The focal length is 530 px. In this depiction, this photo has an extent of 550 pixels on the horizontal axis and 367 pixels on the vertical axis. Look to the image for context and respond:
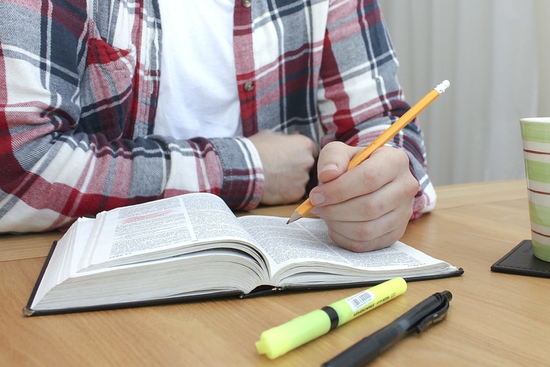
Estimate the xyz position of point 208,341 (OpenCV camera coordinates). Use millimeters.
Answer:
(-47, 112, 376)

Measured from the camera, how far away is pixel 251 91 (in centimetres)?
100

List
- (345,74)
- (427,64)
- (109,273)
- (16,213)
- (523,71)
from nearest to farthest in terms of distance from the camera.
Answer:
(109,273) → (16,213) → (345,74) → (523,71) → (427,64)

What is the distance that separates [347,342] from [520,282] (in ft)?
0.70

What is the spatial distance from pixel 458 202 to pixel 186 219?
528 millimetres

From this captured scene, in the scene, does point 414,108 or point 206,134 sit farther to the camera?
point 206,134

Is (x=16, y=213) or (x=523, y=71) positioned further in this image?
(x=523, y=71)

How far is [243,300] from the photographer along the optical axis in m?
0.46

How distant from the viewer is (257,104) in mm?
1019

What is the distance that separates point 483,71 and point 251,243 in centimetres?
144

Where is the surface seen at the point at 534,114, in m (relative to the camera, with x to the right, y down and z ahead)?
(0.74, -0.20, 1.48)

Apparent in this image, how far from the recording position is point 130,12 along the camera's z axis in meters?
0.87

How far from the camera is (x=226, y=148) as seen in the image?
812 mm

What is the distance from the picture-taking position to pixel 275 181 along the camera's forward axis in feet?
2.74

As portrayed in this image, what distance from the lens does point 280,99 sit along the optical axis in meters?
1.05

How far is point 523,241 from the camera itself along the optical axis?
611 millimetres

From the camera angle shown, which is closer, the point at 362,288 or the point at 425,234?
the point at 362,288

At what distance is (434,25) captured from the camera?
1.84 m

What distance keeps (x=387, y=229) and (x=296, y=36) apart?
0.55m

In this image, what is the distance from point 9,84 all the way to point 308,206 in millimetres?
423

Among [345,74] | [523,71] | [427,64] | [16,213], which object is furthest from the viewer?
[427,64]

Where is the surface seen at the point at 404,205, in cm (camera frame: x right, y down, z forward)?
(15, 3, 62)

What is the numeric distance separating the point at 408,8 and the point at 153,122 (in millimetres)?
1428
